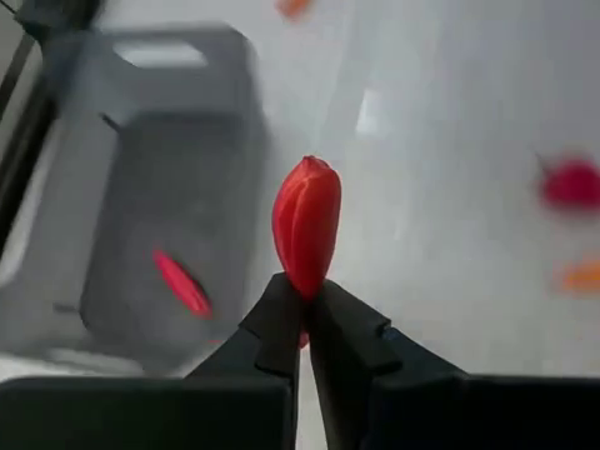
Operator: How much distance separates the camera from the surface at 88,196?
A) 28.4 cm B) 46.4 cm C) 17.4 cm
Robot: A
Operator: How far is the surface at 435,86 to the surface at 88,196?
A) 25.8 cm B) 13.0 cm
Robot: A
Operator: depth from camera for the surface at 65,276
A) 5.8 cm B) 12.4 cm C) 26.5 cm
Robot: C
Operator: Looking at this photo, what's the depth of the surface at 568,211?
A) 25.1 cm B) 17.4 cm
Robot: A
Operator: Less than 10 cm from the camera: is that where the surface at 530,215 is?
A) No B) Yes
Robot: A
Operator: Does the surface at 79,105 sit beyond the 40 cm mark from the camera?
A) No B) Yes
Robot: A
